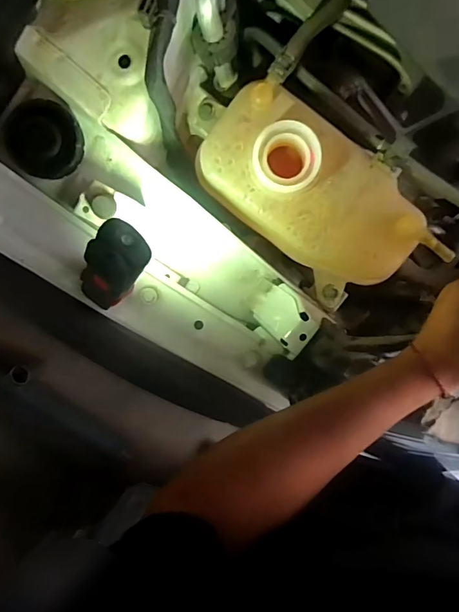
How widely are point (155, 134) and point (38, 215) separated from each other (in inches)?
5.35

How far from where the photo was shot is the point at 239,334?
0.456m

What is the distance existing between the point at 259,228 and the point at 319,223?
6.4cm

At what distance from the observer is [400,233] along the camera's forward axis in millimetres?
425

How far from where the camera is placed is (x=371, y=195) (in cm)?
42.1

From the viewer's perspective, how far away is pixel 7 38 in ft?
1.257

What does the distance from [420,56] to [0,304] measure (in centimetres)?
138.6

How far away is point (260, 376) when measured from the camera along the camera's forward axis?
46.6 cm

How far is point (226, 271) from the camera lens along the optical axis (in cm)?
47.7

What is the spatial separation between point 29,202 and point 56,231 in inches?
1.41

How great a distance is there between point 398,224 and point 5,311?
1.341 m

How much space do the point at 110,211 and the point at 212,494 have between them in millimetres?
255

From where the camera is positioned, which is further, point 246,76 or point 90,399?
point 90,399

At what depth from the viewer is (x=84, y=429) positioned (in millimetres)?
1361

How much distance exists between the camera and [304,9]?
43.7 cm

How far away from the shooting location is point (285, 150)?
45.2 cm

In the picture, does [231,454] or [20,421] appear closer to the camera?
[231,454]

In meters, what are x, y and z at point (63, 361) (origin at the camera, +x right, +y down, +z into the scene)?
(-0.516, 0.174, 1.371)

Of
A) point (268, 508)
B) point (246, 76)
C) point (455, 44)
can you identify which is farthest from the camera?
point (246, 76)

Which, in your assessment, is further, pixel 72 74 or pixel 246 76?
pixel 246 76

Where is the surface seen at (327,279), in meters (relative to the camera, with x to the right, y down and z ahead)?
(0.111, -0.029, 0.492)

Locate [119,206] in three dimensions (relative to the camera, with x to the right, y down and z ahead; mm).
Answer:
(-101, -90, 410)

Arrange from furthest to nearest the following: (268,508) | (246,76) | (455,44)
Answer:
(246,76) > (455,44) > (268,508)
